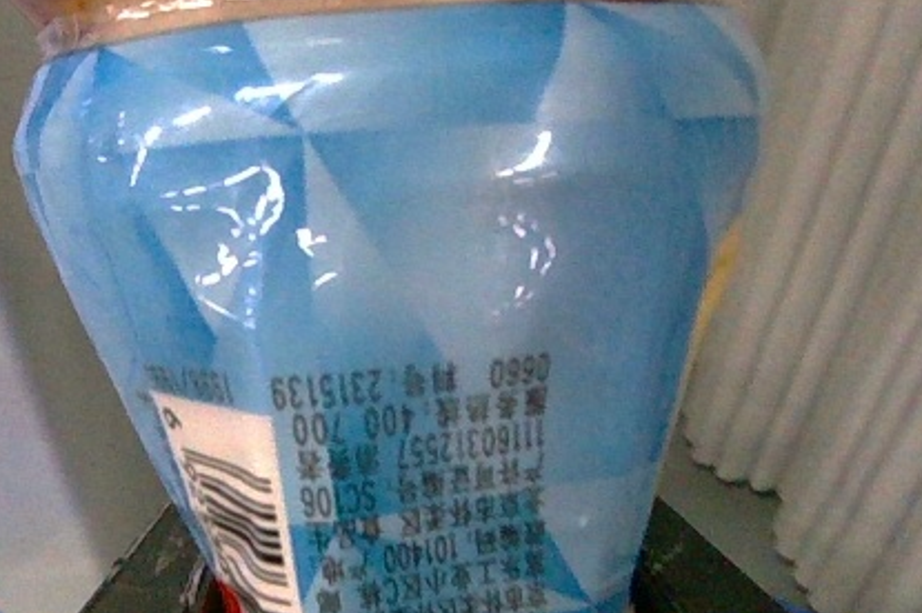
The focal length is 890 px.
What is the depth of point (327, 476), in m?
0.063
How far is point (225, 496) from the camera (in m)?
0.066
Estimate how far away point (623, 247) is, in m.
0.063
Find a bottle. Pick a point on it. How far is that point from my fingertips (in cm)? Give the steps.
Where the fingertips would meet: pixel (401, 464), depth: about 10.0 cm
Bottle: pixel (387, 138), depth: about 6.0 cm
Ahead = object depth - fingertip depth = 6.0 - 10.0 = -4.0 cm
Right of the fingertips: about -0.4 cm
Down from the fingertips: about -3.1 cm
Total distance = sqrt(ahead^2 + right^2 + down^2) = sqrt((-4.0)^2 + (-0.4)^2 + (-3.1)^2) = 5.1 cm
